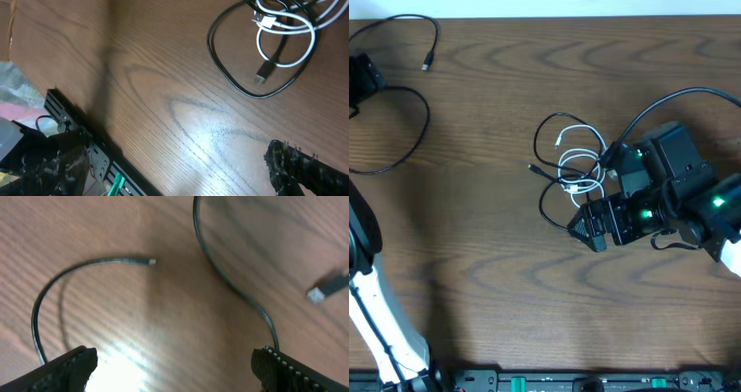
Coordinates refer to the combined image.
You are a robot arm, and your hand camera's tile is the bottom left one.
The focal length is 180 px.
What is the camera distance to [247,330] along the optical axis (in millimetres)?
192

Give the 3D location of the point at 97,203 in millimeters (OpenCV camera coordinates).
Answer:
(-84, -97, 188)

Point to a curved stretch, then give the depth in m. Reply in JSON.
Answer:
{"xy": [229, 283], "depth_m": 0.193}

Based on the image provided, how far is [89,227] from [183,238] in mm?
101

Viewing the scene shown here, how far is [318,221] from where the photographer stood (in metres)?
0.202

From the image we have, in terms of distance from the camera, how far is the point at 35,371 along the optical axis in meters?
0.065

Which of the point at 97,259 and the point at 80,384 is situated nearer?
the point at 80,384

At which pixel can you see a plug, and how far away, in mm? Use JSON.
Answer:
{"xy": [327, 288], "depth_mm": 194}

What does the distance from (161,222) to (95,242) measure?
73 mm

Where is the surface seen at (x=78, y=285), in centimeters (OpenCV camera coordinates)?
(-10.1, -0.9, 18.3)

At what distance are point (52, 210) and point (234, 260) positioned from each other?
201 mm

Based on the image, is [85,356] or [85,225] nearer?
[85,356]

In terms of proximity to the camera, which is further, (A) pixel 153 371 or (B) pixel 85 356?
(A) pixel 153 371

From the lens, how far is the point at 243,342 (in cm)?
19.1

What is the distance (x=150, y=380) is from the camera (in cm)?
18.4

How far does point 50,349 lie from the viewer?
179 mm

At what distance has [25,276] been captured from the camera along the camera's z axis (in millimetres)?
180

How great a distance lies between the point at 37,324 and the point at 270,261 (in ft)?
0.841

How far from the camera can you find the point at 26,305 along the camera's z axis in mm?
179
